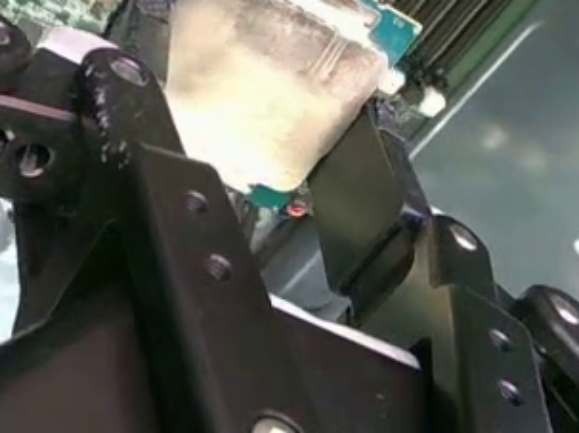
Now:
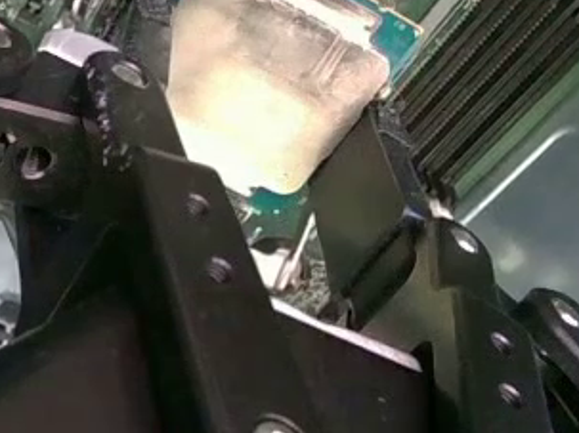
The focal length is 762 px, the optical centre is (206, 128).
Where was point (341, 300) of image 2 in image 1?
on the gripper
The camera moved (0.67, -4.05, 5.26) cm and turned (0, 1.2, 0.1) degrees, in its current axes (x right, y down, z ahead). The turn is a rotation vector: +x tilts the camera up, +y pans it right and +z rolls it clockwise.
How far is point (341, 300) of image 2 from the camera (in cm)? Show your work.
In image 1: it moves with the camera, so can't triangulate
Depth by eye ≈ 12.9 cm
